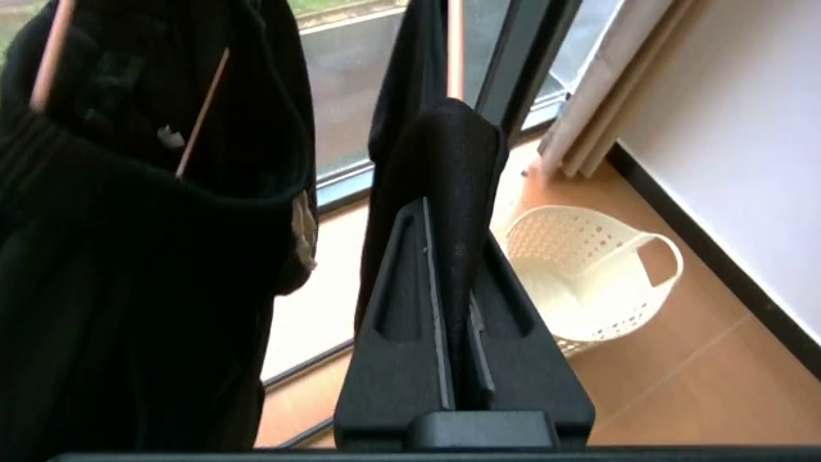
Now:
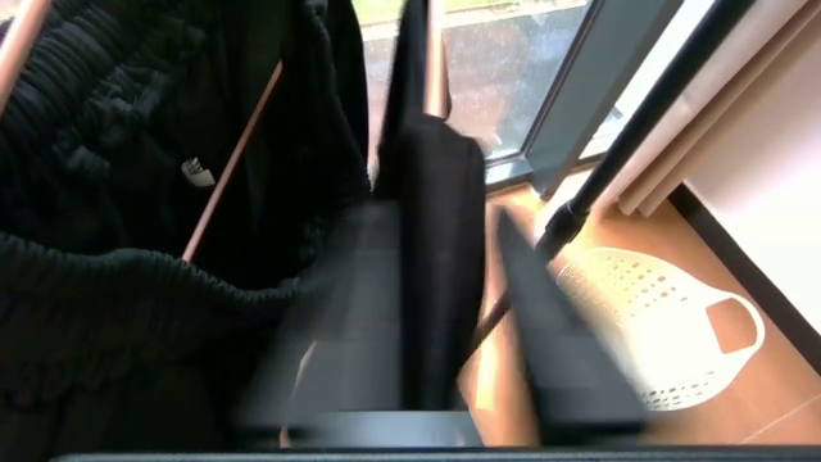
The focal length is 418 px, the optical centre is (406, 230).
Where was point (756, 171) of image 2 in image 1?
[676, 126]
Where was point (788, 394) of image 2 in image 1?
[715, 320]
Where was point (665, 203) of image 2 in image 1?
[604, 164]
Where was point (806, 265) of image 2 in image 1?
[723, 205]
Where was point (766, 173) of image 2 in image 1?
[684, 127]
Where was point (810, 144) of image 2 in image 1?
[715, 98]
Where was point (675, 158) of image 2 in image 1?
[606, 120]
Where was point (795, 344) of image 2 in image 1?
[721, 277]
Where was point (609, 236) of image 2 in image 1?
[555, 197]
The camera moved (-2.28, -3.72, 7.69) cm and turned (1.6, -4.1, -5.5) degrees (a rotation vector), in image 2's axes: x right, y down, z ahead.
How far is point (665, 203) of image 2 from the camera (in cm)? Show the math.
Same point in image 1: (604, 164)
Lens distortion: small
Corrected for the turn = (604, 164) rotated by (-1.6, 4.1, 5.5) degrees = (646, 195)
Shift in x = 646 - 665 = -19 px
Pixels from centre = 646 - 406 = 240 px
Depth = (focal length * move right - pixels from centre * move ahead) / shift = (418 * (-2.28) - 240 * 7.69) / (-19) = (-953.04 - 1845.6) / (-19) = -2798.64 / (-19) = 147.3 cm
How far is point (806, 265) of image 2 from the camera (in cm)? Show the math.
Same point in image 1: (723, 205)
Lens distortion: small
Corrected for the turn = (723, 205) rotated by (-1.6, 4.1, 5.5) degrees = (773, 249)
Shift in x = 773 - 806 = -33 px
Pixels from centre = 773 - 406 = 367 px
Depth = (focal length * move right - pixels from centre * move ahead) / shift = (418 * (-2.28) - 367 * 7.69) / (-33) = (-953.04 - 2822.23) / (-33) = -3775.27 / (-33) = 114.4 cm
